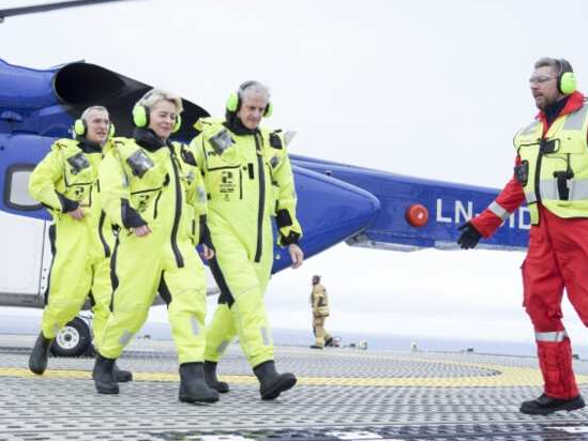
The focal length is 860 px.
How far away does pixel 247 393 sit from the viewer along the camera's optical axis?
5.14 meters

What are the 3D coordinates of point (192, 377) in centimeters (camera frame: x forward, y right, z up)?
(441, -52, -80)

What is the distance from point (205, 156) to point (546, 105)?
6.23ft

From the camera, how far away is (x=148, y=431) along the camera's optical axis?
3202 millimetres

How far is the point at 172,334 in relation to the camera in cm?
453

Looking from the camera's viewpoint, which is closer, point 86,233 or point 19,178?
point 86,233

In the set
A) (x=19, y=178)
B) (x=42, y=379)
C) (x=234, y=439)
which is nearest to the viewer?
(x=234, y=439)

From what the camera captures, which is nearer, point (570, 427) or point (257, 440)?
point (257, 440)

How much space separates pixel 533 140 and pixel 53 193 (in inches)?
126

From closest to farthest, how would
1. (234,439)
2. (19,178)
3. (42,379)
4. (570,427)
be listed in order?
(234,439) < (570,427) < (42,379) < (19,178)

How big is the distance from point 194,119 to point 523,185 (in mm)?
4316

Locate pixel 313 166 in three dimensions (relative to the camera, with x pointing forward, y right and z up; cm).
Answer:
(967, 21, 61)

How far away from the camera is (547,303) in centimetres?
478

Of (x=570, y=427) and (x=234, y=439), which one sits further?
(x=570, y=427)

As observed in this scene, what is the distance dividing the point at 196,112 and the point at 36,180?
273 cm

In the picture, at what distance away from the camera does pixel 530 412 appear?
180 inches

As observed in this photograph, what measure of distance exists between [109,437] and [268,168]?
2290 millimetres

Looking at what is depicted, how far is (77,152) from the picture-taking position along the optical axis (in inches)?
242

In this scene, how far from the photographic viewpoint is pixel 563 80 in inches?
186

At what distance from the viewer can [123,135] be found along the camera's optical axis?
8.33m

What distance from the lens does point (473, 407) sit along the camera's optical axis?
4.72m

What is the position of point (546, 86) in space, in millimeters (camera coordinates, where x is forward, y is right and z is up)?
(4799, 1362, 732)

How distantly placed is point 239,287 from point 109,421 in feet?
4.50
